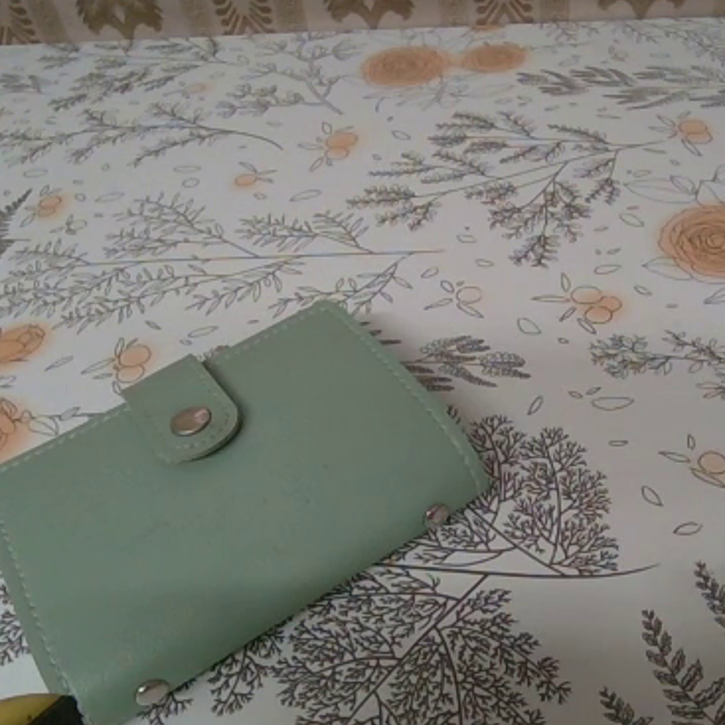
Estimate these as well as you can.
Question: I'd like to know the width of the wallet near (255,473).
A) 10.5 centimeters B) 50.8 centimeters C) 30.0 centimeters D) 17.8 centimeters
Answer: A

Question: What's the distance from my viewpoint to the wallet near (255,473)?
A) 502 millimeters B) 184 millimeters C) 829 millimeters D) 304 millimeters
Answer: B

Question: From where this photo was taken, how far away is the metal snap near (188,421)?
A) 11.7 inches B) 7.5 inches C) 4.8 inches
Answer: B

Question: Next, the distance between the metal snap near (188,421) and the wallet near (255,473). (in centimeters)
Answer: 2.3 centimeters

